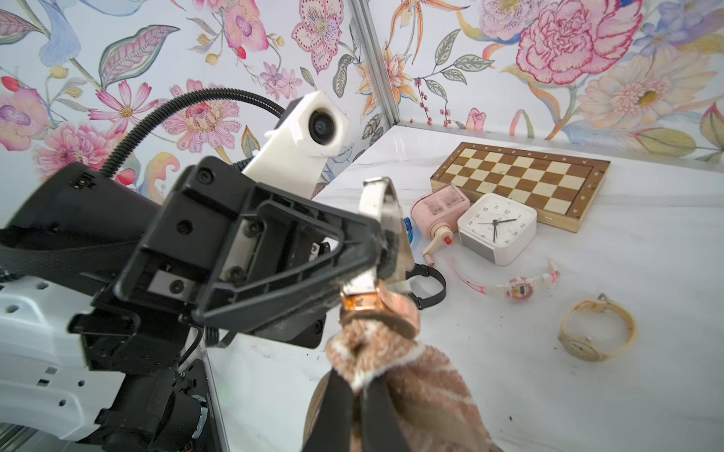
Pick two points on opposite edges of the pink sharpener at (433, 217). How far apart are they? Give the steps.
Real size ≈ 8.0 cm
Endpoints: (415, 203), (453, 234)
Size in pixels = √((453 - 415)² + (234 - 203)²) = 49 px
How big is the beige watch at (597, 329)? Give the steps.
Real size ≈ 7.9 cm
Endpoints: (568, 352), (625, 309)
Size in pixels = √((625 - 568)² + (352 - 309)²) = 71 px
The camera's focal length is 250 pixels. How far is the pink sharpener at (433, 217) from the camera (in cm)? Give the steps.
Depth = focal length · real size / size in pixels = 250 · 8.0 / 49 = 40.8 cm
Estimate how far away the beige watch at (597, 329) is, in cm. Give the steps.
Depth = focal length · real size / size in pixels = 250 · 7.9 / 71 = 27.8 cm
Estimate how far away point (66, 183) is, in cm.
12.6
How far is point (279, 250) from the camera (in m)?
0.114
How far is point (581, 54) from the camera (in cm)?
41.4
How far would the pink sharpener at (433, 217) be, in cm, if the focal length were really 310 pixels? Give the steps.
Depth = focal length · real size / size in pixels = 310 · 8.0 / 49 = 50.6 cm
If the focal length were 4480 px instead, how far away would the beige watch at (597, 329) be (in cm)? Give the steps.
Depth = focal length · real size / size in pixels = 4480 · 7.9 / 71 = 498.5 cm
